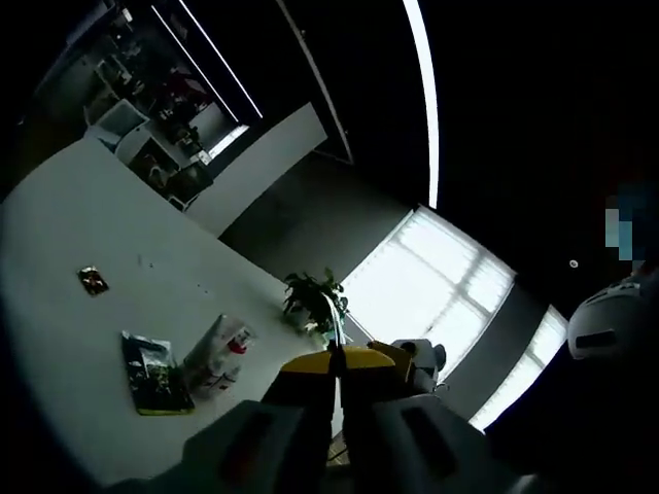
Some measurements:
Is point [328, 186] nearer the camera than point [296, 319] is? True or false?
false
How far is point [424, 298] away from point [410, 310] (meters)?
They're about 0.22 metres apart.
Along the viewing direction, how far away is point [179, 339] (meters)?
Looks like 0.36 metres.
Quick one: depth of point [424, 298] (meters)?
Somewhere near 2.36 metres.
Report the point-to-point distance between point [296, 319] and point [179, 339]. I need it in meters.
Best guess: 0.81 metres.
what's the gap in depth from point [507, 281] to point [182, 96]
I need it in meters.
Around 0.88 metres deeper.
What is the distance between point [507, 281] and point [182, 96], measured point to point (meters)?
Somewhere around 6.52 metres.
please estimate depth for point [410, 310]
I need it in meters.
The camera is 2.37 metres from point [410, 310].
